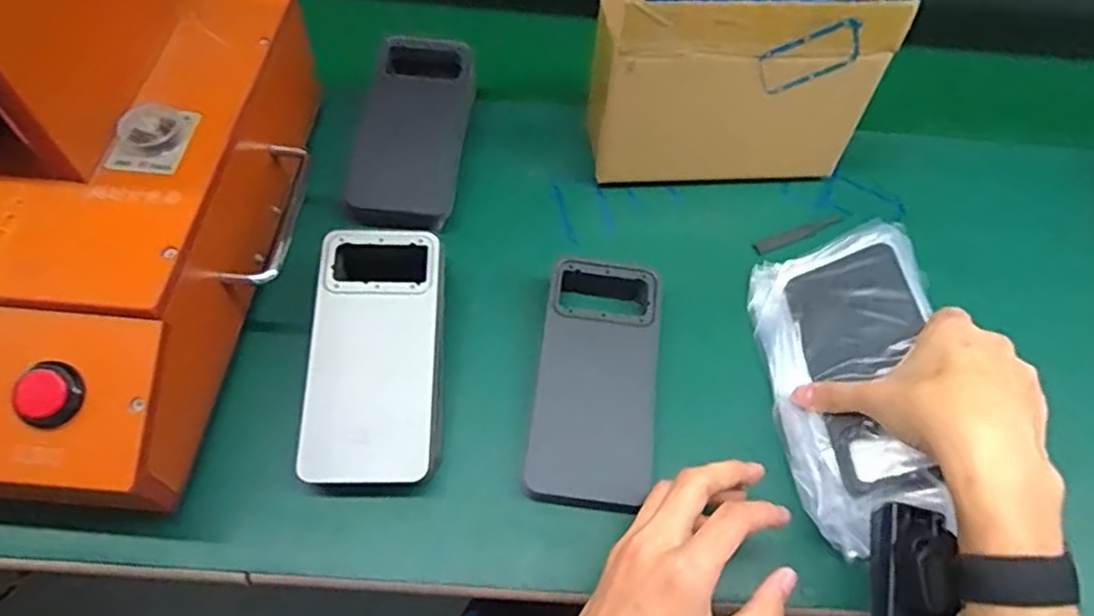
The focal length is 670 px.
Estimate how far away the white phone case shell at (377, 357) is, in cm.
40.8
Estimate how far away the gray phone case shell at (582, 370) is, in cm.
42.6
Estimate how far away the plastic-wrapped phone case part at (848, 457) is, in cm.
42.0
